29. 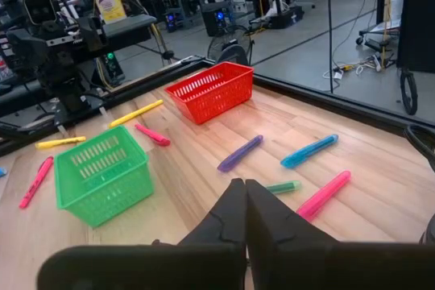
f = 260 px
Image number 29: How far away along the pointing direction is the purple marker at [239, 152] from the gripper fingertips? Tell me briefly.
Something like 0.248 m.
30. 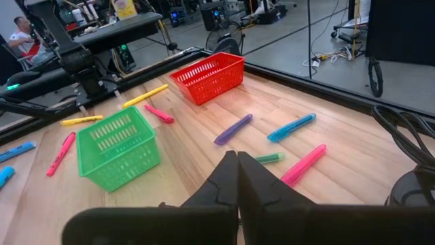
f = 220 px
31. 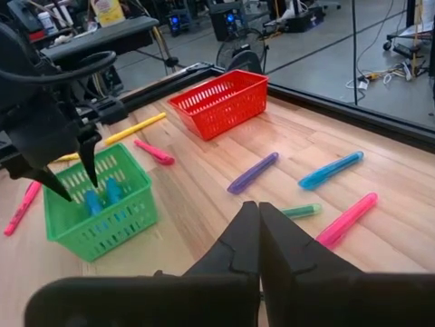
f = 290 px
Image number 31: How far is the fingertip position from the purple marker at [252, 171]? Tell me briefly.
I estimate 0.261 m.
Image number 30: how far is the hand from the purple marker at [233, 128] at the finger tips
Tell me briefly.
Distance is 0.261 m.
